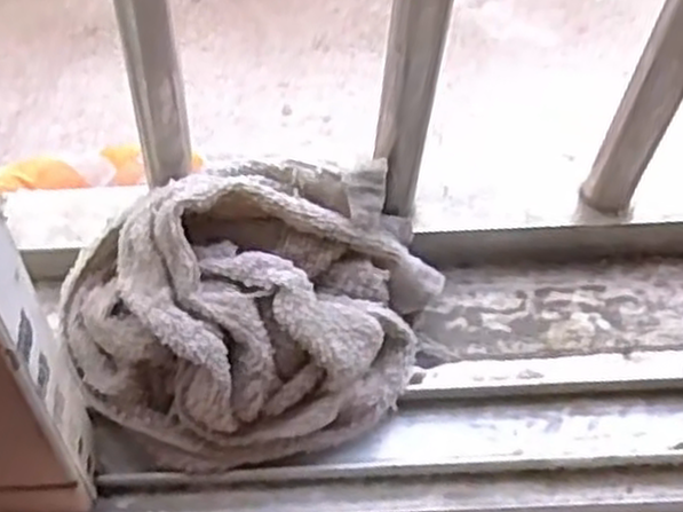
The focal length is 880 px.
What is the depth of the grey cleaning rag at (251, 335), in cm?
35.7
